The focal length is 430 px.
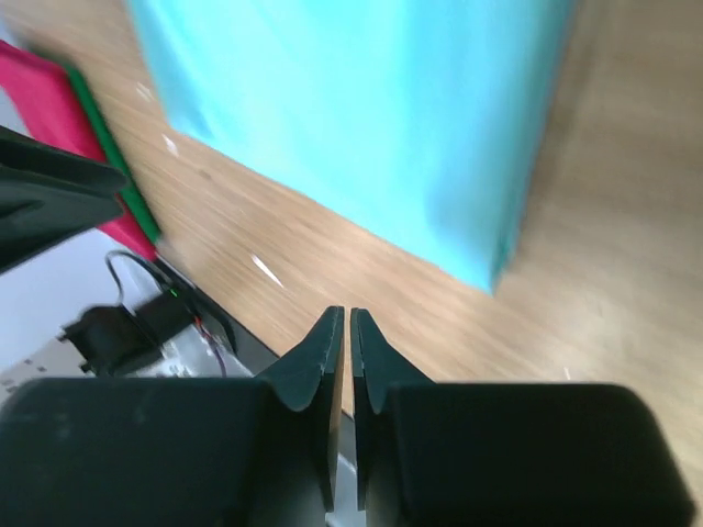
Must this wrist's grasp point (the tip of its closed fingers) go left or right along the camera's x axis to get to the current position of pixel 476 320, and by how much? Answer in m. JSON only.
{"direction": "right", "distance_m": 0.061}

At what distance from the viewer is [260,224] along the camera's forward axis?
1.011 ft

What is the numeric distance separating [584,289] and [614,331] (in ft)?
0.061

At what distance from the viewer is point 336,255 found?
0.845 feet

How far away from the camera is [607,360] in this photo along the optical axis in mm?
161

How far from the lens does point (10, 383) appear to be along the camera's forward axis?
0.431 meters

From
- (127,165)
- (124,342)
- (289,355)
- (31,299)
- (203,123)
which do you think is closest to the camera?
(289,355)

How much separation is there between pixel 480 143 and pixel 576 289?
0.210ft

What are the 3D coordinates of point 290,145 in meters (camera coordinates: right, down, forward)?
(-0.031, -0.058, 0.211)

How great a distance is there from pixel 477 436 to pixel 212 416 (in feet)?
0.067

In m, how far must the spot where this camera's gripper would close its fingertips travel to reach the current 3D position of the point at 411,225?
0.056

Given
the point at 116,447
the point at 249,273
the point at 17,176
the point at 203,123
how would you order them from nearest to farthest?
the point at 116,447
the point at 17,176
the point at 203,123
the point at 249,273

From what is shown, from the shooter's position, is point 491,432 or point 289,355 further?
point 289,355

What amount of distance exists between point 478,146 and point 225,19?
13.1 centimetres

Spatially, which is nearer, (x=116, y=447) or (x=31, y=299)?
(x=116, y=447)

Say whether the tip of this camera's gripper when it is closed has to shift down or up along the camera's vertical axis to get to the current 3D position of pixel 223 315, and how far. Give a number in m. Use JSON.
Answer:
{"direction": "down", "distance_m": 0.045}

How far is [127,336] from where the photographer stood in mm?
509

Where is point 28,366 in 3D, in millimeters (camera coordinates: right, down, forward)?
(-343, 109, 449)

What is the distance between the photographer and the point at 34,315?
2.426ft

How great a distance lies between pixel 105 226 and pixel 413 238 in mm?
477

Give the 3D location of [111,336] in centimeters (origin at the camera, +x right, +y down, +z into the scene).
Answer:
(-28.3, 8.6, 50.0)

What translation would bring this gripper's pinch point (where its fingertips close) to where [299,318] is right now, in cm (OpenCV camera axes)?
(-4.2, 2.8, 20.8)

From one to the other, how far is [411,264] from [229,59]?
13.3 cm

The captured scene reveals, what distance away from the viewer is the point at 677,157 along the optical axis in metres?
0.110

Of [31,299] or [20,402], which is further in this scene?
[31,299]

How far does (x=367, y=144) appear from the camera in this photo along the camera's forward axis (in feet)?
0.570

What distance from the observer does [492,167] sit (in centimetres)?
14.1
